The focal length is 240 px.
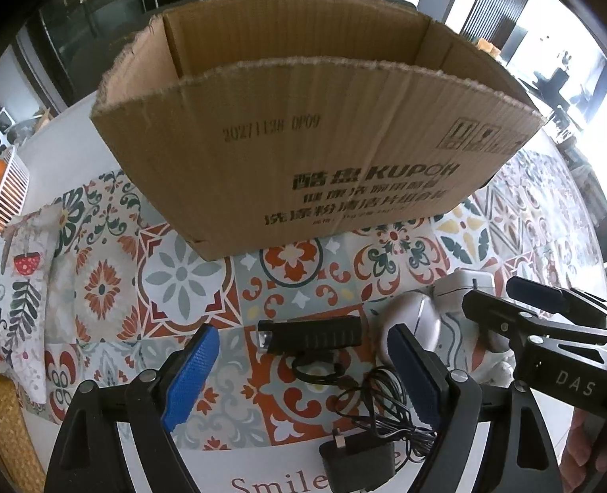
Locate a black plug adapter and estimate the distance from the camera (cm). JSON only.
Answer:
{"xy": [359, 463], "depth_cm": 11.6}

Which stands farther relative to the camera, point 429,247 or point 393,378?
point 429,247

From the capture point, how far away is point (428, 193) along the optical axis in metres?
0.15

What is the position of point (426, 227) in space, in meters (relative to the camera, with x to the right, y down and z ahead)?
(0.118, -0.020, 0.213)

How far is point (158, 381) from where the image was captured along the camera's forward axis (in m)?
0.07

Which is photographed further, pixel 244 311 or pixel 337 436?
pixel 244 311

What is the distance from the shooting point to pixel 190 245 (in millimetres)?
145

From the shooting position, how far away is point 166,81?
0.392 feet

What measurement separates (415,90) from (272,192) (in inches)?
3.04

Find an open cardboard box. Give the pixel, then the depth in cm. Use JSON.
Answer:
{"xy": [306, 150], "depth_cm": 8.9}

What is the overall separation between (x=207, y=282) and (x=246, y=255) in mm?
38

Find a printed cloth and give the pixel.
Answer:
(25, 278)

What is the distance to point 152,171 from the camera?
0.249ft

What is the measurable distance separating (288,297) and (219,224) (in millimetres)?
81

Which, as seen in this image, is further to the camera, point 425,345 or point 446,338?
point 446,338

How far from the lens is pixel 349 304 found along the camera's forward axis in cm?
18.3

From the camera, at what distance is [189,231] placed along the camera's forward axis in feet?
0.42

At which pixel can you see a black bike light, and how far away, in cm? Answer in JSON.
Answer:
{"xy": [314, 335], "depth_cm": 14.9}

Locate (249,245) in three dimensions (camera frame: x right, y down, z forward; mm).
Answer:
(-38, -1, 171)

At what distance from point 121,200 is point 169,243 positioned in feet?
0.29

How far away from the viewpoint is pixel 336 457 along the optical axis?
0.12 m
